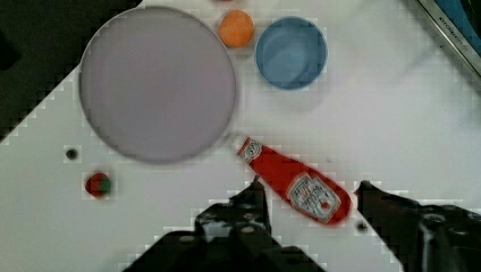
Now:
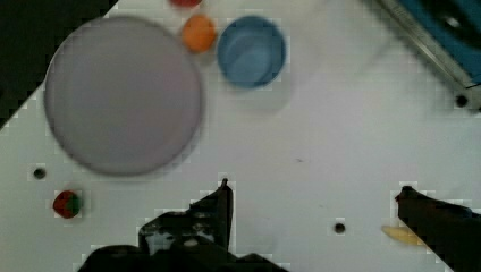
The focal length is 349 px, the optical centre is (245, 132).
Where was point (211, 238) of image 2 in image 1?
on the gripper
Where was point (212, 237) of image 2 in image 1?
on the gripper
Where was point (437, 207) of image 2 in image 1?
on the gripper
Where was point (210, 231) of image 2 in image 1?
on the gripper
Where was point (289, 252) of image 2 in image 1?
hidden
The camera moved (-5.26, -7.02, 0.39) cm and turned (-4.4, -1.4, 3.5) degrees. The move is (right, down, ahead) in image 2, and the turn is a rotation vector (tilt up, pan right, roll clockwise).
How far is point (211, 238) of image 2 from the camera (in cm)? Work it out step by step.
In image 1: it moves with the camera, so can't triangulate
Depth ~ 10.9 cm
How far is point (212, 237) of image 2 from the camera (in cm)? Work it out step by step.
In image 1: it moves with the camera, so can't triangulate
Depth ~ 11.0 cm
